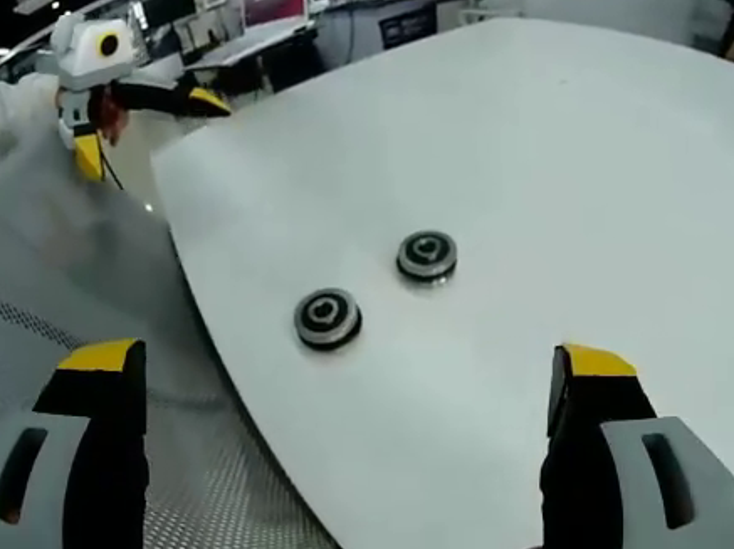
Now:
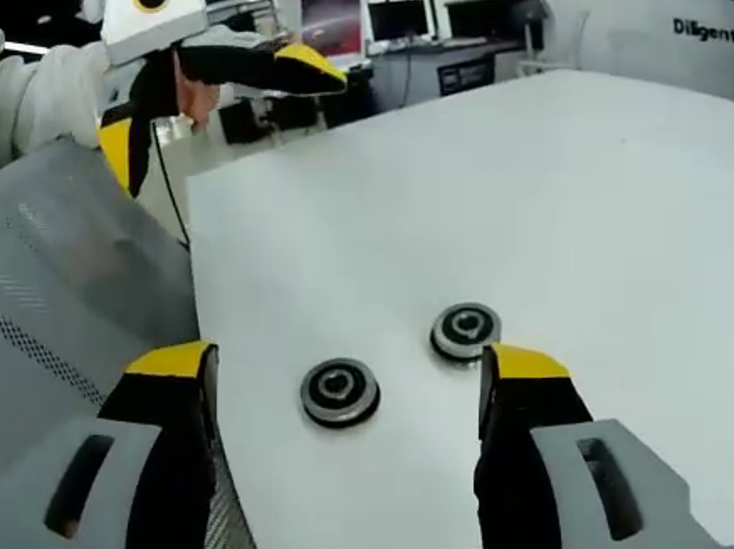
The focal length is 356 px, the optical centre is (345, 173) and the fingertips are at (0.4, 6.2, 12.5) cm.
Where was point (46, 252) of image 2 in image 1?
[38, 244]
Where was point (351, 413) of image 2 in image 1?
[339, 334]
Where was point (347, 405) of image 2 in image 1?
[335, 327]
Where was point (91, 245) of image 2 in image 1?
[74, 231]
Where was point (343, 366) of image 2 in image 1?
[328, 295]
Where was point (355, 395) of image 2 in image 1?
[340, 318]
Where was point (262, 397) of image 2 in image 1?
[259, 333]
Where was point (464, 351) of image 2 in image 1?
[426, 271]
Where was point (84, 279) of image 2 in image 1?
[74, 262]
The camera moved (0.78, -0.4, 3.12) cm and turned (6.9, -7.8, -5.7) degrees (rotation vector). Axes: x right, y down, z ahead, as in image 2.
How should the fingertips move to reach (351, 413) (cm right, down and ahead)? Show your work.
Match in image 1: (339, 334)
Lens distortion: too large to triangulate
Depth ≈ 14.9 cm
Right of the camera ≈ 0.3 cm
Down from the camera ≈ 12.1 cm
Offset = (right, down, depth) - fingertips = (0.3, 12.1, 14.9) - (0.4, 6.2, 12.5) = (-0.1, 5.9, 2.4) cm
Between the fingers? no
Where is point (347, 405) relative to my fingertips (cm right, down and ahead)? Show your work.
Match in image 1: (335, 327)
Lens distortion: too large to triangulate
Depth ≈ 15.3 cm
Right of the camera ≈ 0.1 cm
Down from the camera ≈ 11.8 cm
Offset = (right, down, depth) - fingertips = (0.1, 11.8, 15.3) - (0.4, 6.2, 12.5) = (-0.3, 5.6, 2.8) cm
Between the fingers? no
